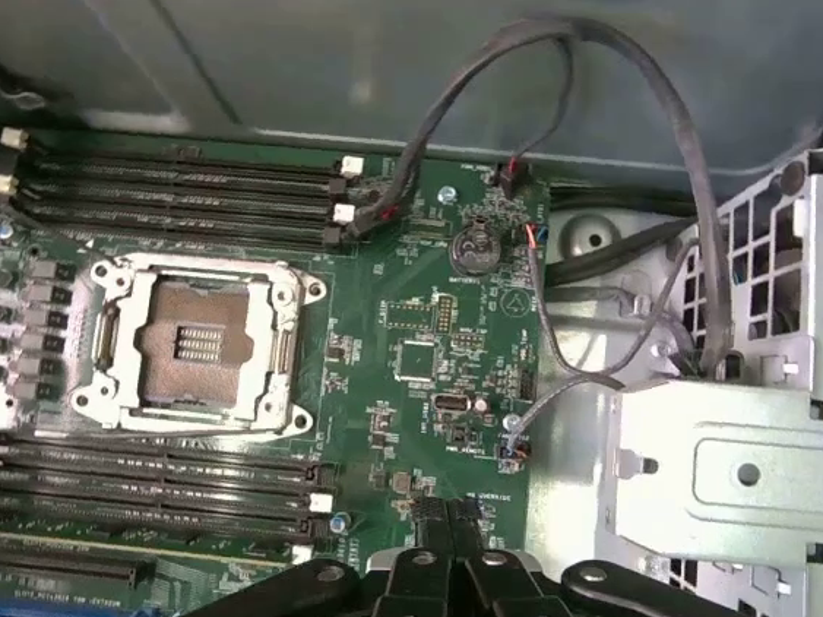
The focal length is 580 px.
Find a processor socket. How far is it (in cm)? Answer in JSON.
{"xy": [195, 345], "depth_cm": 24.4}
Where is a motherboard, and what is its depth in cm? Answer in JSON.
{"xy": [211, 394], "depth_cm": 24.1}
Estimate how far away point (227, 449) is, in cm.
23.9
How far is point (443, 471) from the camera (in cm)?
23.9
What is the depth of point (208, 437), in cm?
24.0
